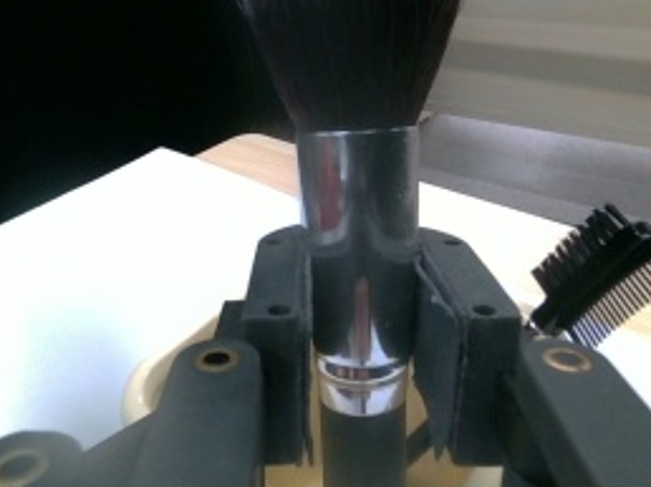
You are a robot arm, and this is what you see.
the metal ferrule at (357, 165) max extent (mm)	45
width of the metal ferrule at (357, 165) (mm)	16
